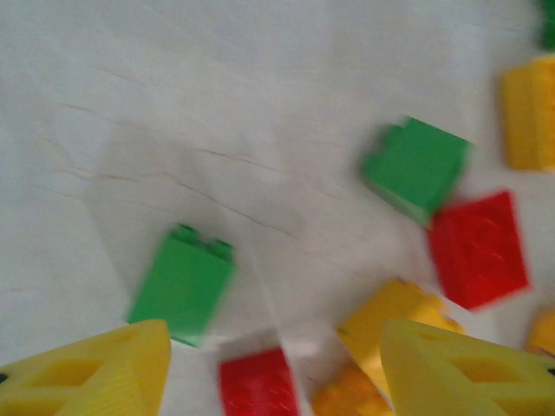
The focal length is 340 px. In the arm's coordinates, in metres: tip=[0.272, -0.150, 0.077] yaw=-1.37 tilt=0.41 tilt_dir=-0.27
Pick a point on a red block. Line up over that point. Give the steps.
Red block: pixel (479, 249)
Where the gripper would land: (247, 275)
Gap right in the image ≈ 0.098 m
Gap up in the image ≈ 0.013 m
Image right, in the arm's axes = (cos(yaw), sin(yaw)) = (cos(-1.37), sin(-1.37)) = (0.199, -0.980)
Image up, in the arm's axes = (-sin(yaw), cos(yaw)) = (0.980, 0.199)
Move = gap right * image right + gap up * image up = 0.098 * (0.199, -0.980) + 0.013 * (0.980, 0.199) = (0.032, -0.093) m
Goal = tip + move = (0.272, -0.150) + (0.032, -0.093) = (0.304, -0.243) m
Length of the move = sqrt(0.032^2 + (-0.093)^2) = 0.098 m
Already lined up (within 0.02 m)? 0.098 >= 0.02, so no
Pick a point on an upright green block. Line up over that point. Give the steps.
Upright green block: pixel (183, 281)
Where the gripper would land: (247, 275)
Gap right in the image ≈ -0.028 m
Gap up in the image ≈ 0.004 m
Image right, in the arm's axes = (cos(yaw), sin(yaw)) = (cos(-1.37), sin(-1.37)) = (0.199, -0.980)
Image up, in the arm's axes = (-sin(yaw), cos(yaw)) = (0.980, 0.199)
Move = gap right * image right + gap up * image up = -0.028 * (0.199, -0.980) + 0.004 * (0.980, 0.199) = (-0.002, 0.028) m
Goal = tip + move = (0.272, -0.150) + (-0.002, 0.028) = (0.270, -0.122) m
Length of the move = sqrt((-0.002)^2 + 0.028^2) = 0.028 m
Already lined up (within 0.02 m)? 0.028 >= 0.02, so no
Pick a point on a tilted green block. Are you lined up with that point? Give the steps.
Tilted green block: pixel (416, 166)
Where the gripper would land: (247, 275)
Gap right in the image ≈ 0.065 m
Gap up in the image ≈ 0.048 m
Image right, in the arm's axes = (cos(yaw), sin(yaw)) = (cos(-1.37), sin(-1.37)) = (0.199, -0.980)
Image up, in the arm's axes = (-sin(yaw), cos(yaw)) = (0.980, 0.199)
Move = gap right * image right + gap up * image up = 0.065 * (0.199, -0.980) + 0.048 * (0.980, 0.199) = (0.060, -0.054) m
Goal = tip + move = (0.272, -0.150) + (0.060, -0.054) = (0.332, -0.204) m
Length of the move = sqrt(0.060^2 + (-0.054)^2) = 0.081 m
Lined up (within 0.02 m)? 0.081 >= 0.02, so no
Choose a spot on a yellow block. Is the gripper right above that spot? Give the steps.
Yellow block: pixel (529, 113)
Where the gripper would land: (247, 275)
Gap right in the image ≈ 0.122 m
Gap up in the image ≈ 0.072 m
Image right, in the arm's axes = (cos(yaw), sin(yaw)) = (cos(-1.37), sin(-1.37)) = (0.199, -0.980)
Image up, in the arm's axes = (-sin(yaw), cos(yaw)) = (0.980, 0.199)
Move = gap right * image right + gap up * image up = 0.122 * (0.199, -0.980) + 0.072 * (0.980, 0.199) = (0.095, -0.105) m
Goal = tip + move = (0.272, -0.150) + (0.095, -0.105) = (0.367, -0.255) m
Length of the move = sqrt(0.095^2 + (-0.105)^2) = 0.142 m
Lined up (within 0.02 m)? 0.142 >= 0.02, so no
